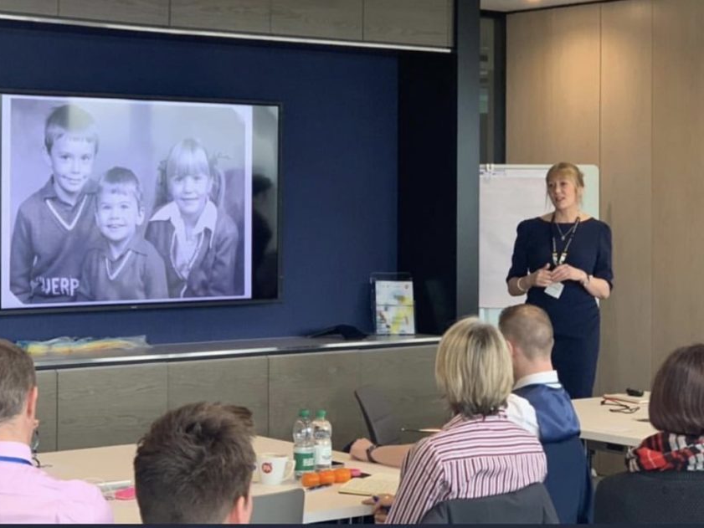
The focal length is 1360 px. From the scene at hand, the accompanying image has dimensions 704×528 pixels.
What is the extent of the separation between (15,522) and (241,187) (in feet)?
15.8

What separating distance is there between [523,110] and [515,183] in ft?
3.15

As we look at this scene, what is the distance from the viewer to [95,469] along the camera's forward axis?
4338mm

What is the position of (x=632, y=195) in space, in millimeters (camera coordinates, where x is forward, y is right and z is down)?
(8729, 1798, -440)

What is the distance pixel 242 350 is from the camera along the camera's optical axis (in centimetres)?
723

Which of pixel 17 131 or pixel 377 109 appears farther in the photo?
pixel 377 109

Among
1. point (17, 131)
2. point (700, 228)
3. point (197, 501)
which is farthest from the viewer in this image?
point (700, 228)

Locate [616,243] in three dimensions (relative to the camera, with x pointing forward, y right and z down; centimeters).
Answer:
(886, 172, -14)

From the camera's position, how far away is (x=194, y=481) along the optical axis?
7.35 feet

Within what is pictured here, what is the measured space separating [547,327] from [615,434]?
0.70 m

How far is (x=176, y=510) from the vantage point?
2.24 meters

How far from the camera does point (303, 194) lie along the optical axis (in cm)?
803

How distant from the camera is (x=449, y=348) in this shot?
12.4 ft

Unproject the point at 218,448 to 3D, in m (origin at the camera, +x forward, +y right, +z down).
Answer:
(2.29, -0.23, 0.31)

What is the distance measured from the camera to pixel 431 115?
8.16 meters

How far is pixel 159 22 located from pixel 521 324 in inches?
129

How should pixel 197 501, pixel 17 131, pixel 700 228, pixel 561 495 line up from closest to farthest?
pixel 197 501
pixel 561 495
pixel 17 131
pixel 700 228

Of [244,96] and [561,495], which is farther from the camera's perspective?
[244,96]

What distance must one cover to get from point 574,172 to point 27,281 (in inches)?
112

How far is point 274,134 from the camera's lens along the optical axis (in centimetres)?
772

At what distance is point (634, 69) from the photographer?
871cm

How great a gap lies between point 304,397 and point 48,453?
2816 mm
